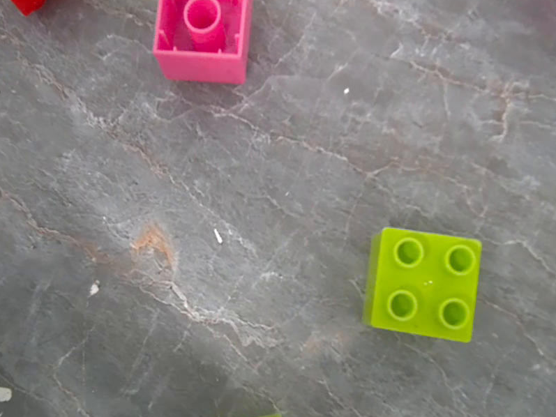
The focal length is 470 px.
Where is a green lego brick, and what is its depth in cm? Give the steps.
Pixel: (421, 267)
Opposite edges: (368, 276), (476, 291)
Span in the image = √((476 - 368)² + (291 - 276)²) = 109 px
Physical span ≈ 3.4 cm
Distance = focal length · physical span / span in the image = 470 · 3.4 / 109 = 14.7 cm
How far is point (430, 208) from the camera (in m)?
0.174
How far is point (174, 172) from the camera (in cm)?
18.6
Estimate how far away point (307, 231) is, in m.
0.179
